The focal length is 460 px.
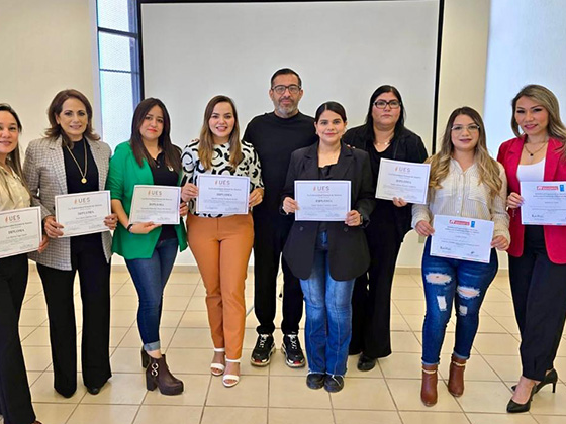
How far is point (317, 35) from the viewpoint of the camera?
4.20 meters

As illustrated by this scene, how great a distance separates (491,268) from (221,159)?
1428 mm

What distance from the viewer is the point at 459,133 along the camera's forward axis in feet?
7.24

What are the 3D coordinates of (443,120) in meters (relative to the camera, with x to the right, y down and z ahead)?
(1.50, -0.86, 4.39)

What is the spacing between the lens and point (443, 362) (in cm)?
289

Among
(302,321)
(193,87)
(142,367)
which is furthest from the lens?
(193,87)

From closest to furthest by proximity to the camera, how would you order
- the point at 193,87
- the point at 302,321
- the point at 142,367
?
the point at 142,367
the point at 302,321
the point at 193,87

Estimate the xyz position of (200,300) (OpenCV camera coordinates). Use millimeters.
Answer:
(-722, 773, 4019)

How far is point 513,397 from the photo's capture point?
7.88 feet

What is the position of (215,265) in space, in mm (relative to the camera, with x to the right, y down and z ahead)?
(-359, 283, 2451)

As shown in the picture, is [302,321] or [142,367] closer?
[142,367]

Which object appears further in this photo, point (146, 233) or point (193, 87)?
point (193, 87)

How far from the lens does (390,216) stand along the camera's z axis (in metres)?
2.58

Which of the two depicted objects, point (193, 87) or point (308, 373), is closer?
point (308, 373)

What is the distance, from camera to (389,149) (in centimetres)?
253

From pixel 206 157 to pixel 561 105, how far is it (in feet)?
13.2

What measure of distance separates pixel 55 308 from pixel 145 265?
483 mm

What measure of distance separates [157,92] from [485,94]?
316cm

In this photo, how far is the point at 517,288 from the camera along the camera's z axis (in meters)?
2.41

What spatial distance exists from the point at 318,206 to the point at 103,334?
1.33 m

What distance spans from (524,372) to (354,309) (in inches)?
36.4

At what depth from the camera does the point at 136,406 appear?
234 centimetres

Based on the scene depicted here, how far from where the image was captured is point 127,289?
14.0ft
